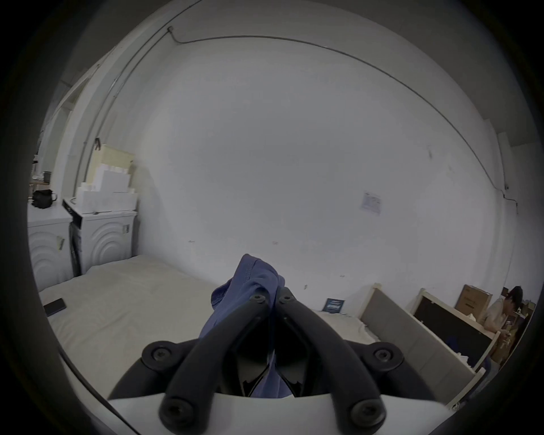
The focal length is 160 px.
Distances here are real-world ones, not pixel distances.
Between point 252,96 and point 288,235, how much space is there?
119.9 cm

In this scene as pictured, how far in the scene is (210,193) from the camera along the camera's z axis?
116.4 cm

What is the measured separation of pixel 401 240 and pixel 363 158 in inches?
32.41

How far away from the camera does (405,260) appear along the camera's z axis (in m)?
1.166

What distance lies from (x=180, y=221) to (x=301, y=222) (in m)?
0.972

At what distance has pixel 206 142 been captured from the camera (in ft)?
3.739

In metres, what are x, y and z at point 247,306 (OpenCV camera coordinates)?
(-0.013, 0.048, 0.077)

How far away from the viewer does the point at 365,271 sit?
1.177 m

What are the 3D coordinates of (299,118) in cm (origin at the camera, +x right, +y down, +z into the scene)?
(21.0, -79.0, 110.9)

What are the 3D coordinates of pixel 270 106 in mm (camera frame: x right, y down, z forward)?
(-15, -906, 1107)

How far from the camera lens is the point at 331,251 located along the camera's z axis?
3.851 feet

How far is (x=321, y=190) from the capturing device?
1148 mm

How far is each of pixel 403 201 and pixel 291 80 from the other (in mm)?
1476

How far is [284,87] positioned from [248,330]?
1567 millimetres

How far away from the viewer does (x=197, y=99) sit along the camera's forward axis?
3.640ft

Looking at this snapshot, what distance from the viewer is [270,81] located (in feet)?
3.560

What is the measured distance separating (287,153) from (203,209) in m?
0.771

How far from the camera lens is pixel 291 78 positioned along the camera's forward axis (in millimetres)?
1077
